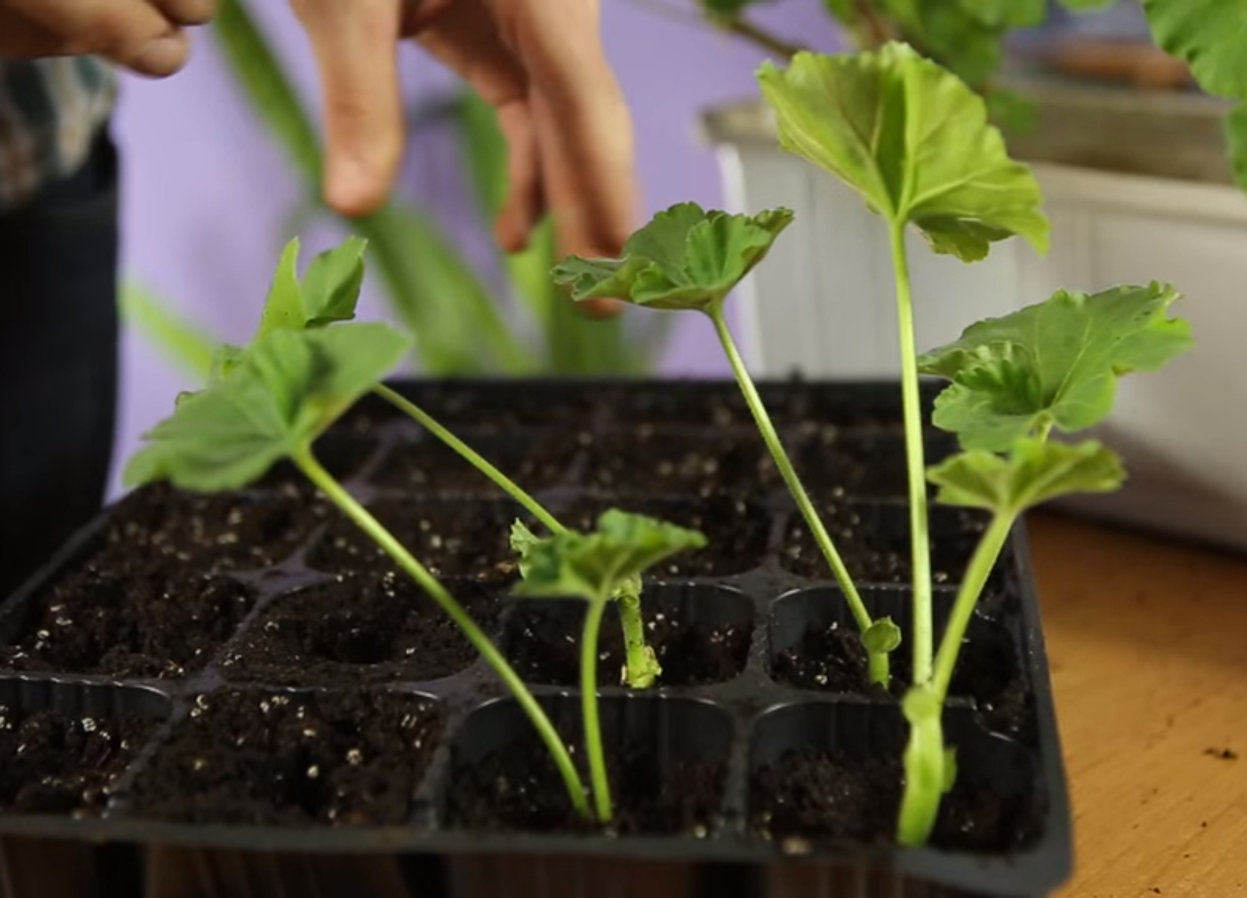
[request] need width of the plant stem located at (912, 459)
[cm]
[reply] 0.3cm
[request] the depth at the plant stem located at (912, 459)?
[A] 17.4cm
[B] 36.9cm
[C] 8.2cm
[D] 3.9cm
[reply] [B] 36.9cm
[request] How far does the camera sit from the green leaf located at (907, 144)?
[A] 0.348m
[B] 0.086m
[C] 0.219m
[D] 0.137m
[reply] [A] 0.348m
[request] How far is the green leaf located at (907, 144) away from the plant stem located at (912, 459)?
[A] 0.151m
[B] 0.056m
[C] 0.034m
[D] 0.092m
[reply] [B] 0.056m
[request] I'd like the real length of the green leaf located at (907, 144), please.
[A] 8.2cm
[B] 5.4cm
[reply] [B] 5.4cm
